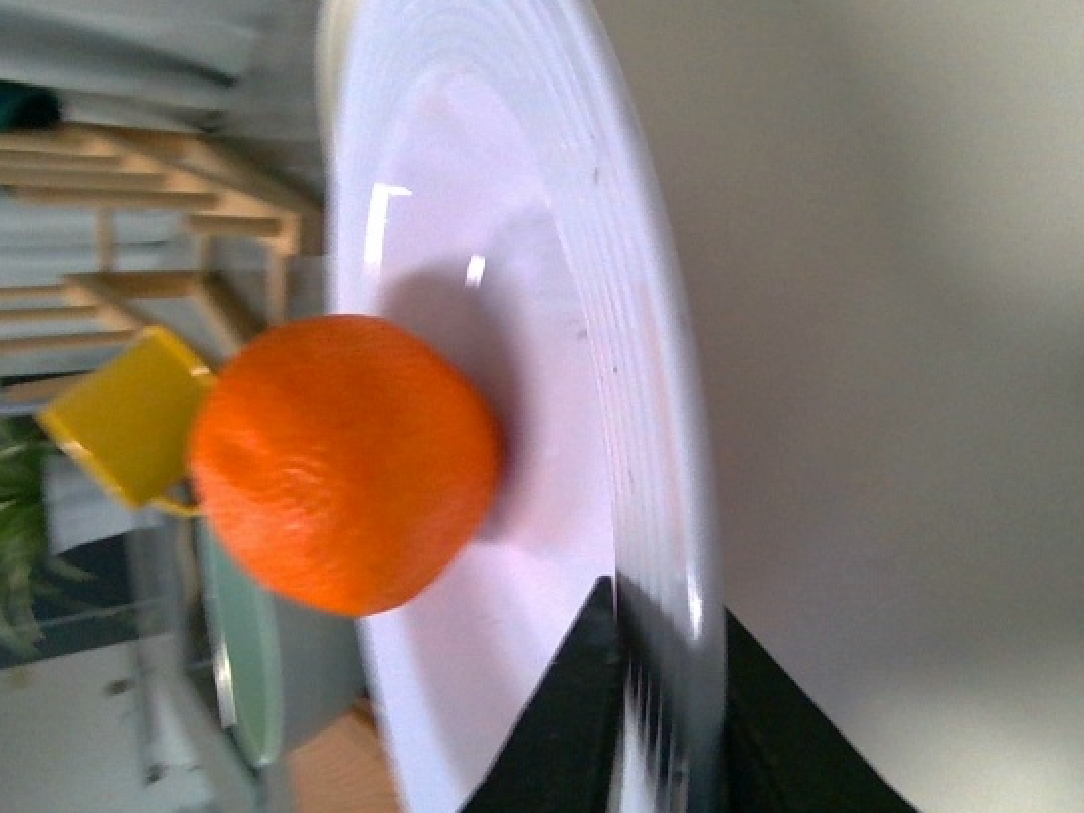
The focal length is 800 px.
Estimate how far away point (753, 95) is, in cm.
12.6
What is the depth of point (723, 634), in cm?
7.5
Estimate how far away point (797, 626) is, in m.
0.134
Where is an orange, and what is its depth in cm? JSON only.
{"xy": [346, 451], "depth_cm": 15.5}
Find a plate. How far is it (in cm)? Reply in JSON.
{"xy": [497, 224], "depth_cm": 17.8}
